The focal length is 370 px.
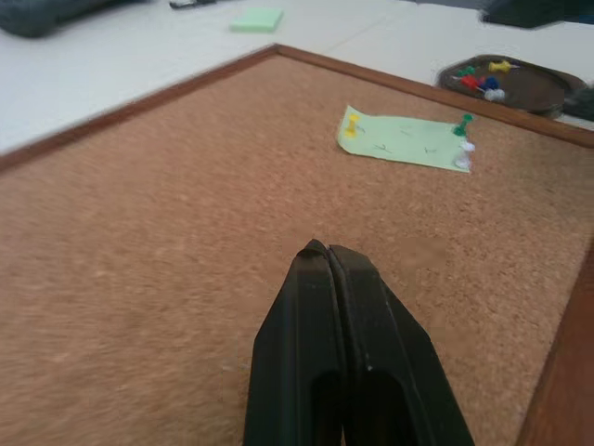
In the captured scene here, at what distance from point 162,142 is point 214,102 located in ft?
0.190

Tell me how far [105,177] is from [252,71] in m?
0.160

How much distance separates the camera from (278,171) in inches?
7.77

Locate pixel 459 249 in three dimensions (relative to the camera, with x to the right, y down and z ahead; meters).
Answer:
(0.069, 0.009, 0.155)

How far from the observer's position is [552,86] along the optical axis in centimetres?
27.2

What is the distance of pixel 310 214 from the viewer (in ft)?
0.566

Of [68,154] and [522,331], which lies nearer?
[522,331]

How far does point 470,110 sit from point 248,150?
0.497 feet

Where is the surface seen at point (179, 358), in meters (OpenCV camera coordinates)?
(-0.040, 0.044, 0.122)

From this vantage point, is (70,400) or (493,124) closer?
(70,400)

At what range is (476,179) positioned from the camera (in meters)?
0.189

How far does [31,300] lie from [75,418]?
0.185ft

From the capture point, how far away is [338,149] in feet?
0.697

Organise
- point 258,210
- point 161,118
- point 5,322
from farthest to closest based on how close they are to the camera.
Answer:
point 161,118 → point 258,210 → point 5,322

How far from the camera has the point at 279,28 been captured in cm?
42.7

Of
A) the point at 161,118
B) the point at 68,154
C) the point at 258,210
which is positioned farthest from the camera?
the point at 161,118

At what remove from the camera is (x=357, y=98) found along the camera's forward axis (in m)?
0.259

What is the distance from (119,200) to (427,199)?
153mm

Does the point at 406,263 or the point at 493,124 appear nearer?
the point at 406,263

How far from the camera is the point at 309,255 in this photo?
3.67 inches

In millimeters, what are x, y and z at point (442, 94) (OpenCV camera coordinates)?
(102, -95, 256)

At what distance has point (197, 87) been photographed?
0.899ft
